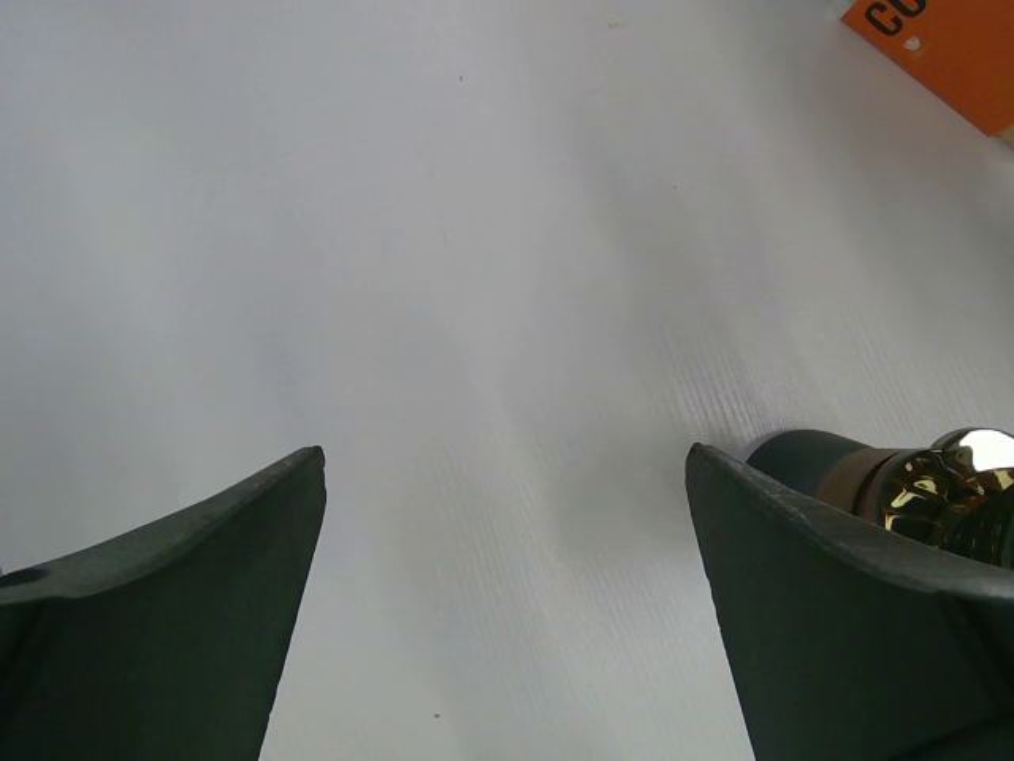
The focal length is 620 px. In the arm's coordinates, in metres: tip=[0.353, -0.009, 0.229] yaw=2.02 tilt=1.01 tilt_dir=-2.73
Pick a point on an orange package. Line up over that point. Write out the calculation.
Orange package: pixel (943, 48)
Where the gripper would land: (489, 461)
Gap right in the picture ~ 0.281 m
Gap up in the picture ~ 0.252 m
Picture right, in the arm's axes = (cos(yaw), sin(yaw)) = (cos(2.02), sin(2.02)) = (-0.434, 0.901)
Picture up, in the arm's axes = (-sin(yaw), cos(yaw)) = (-0.901, -0.434)
Move = gap right * picture right + gap up * picture up = 0.281 * (-0.434, 0.901) + 0.252 * (-0.901, -0.434) = (-0.349, 0.144) m
Goal = tip + move = (0.353, -0.009) + (-0.349, 0.144) = (0.004, 0.135) m
Length of the move = sqrt((-0.349)**2 + 0.144**2) = 0.378 m
Lined up already (within 0.02 m)? 0.378 >= 0.02, so no
